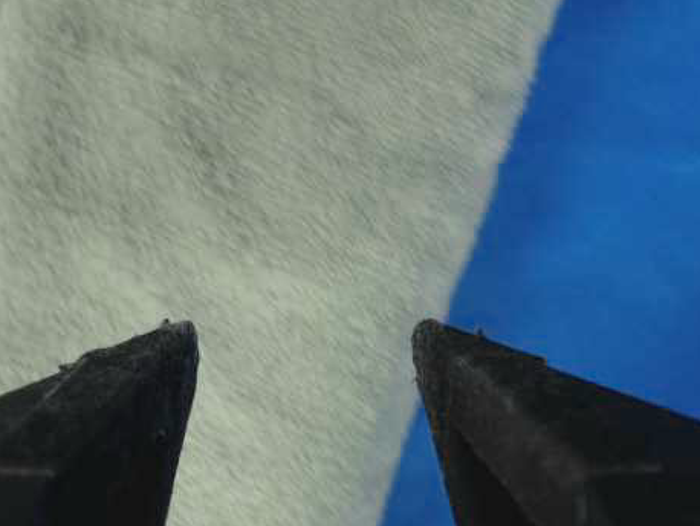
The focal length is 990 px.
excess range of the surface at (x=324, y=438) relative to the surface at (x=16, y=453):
0.168 metres
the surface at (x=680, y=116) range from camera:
0.297 metres
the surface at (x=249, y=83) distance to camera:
0.257 metres
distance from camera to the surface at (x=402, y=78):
0.257 metres
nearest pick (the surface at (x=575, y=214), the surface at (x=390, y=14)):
the surface at (x=390, y=14)
